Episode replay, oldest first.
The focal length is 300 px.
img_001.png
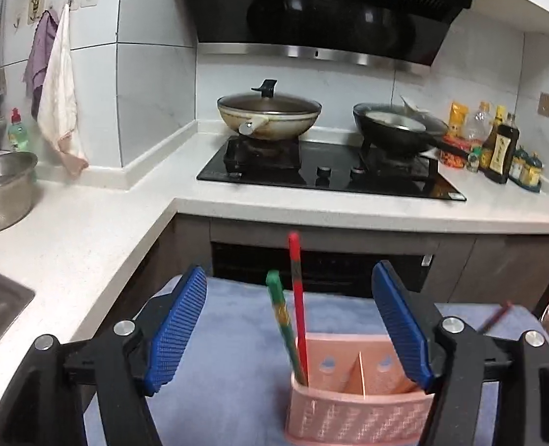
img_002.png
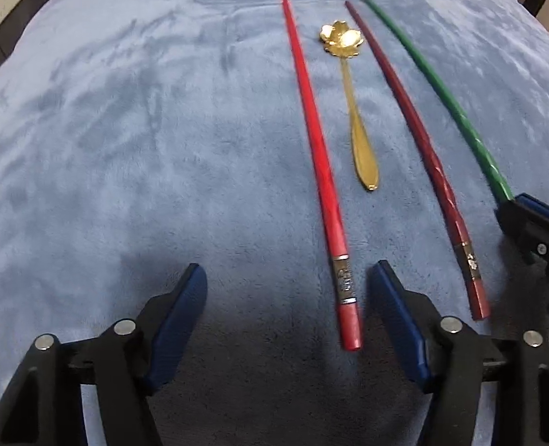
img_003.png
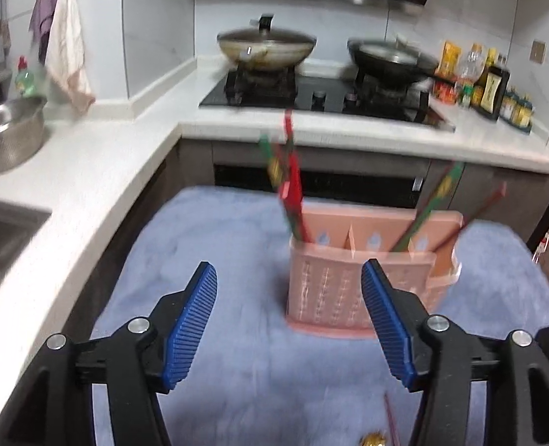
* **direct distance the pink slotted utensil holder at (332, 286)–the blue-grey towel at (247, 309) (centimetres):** 13.2
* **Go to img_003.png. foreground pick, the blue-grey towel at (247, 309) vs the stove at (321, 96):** blue-grey towel
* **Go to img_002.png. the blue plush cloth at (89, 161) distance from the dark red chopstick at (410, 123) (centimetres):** 17.6
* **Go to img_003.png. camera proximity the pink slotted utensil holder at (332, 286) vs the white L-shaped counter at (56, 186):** pink slotted utensil holder
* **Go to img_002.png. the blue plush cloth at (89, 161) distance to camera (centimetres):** 13.4
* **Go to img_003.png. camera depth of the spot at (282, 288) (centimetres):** 40.2
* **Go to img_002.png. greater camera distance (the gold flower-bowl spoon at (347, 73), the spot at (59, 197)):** gold flower-bowl spoon at (347, 73)
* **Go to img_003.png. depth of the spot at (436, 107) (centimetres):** 93.1
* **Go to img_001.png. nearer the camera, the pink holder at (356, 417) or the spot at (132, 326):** spot at (132, 326)
